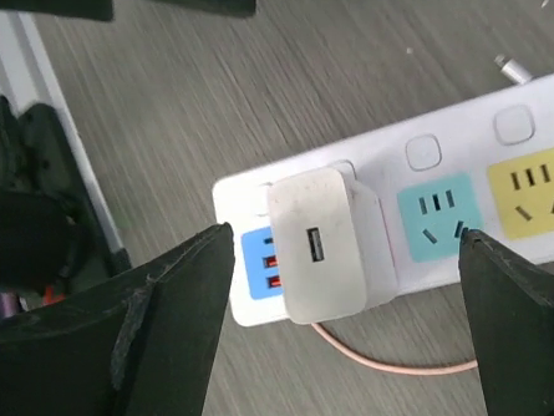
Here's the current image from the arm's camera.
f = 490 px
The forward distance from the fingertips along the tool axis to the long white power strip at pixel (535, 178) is 2.1 in.
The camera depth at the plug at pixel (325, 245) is 6.9 in.
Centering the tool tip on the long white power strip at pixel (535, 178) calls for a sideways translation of 3.2 in to the right.
